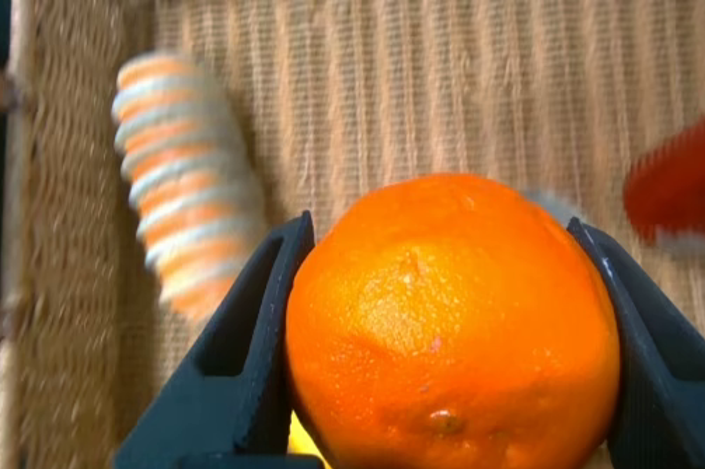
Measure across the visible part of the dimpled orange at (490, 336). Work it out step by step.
Real size ≈ 6.2 cm
Endpoints: (288, 330), (617, 340)
Size in pixels = √((617 − 288)² + (340 − 330)²) = 329 px
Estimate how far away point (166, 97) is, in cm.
22.8
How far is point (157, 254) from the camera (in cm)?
22.3
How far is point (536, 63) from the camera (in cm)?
25.3
